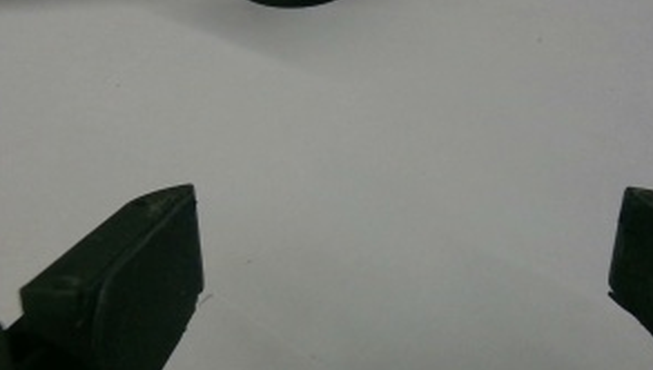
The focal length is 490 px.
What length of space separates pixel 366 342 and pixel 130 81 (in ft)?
0.596

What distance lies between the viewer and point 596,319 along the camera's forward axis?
0.499 ft

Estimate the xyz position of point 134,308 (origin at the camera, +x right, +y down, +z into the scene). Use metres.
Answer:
(-0.027, 0.017, 0.070)

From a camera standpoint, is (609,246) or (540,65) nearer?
(609,246)

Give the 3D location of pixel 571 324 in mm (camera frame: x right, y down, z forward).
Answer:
(80, 45, 152)

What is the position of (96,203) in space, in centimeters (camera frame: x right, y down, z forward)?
(-9.0, 0.7, 19.9)

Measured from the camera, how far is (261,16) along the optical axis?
0.291m

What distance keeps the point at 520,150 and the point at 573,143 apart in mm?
25

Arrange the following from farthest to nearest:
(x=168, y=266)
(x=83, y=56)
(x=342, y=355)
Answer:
(x=83, y=56) > (x=342, y=355) > (x=168, y=266)

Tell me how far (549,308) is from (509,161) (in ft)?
0.225

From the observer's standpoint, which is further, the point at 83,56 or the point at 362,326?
the point at 83,56

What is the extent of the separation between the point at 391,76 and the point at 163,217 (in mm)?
186

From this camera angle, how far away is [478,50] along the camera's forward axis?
10.17 inches

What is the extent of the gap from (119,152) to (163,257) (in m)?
0.155

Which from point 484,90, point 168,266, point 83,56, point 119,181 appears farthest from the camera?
point 83,56

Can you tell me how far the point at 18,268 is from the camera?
7.08 inches

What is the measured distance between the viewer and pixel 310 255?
0.578ft

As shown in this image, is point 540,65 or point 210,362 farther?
point 540,65

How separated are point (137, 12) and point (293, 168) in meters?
0.170

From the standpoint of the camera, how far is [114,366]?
66mm

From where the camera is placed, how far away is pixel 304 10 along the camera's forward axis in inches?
11.59

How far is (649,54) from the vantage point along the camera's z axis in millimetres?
248

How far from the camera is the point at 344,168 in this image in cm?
20.4
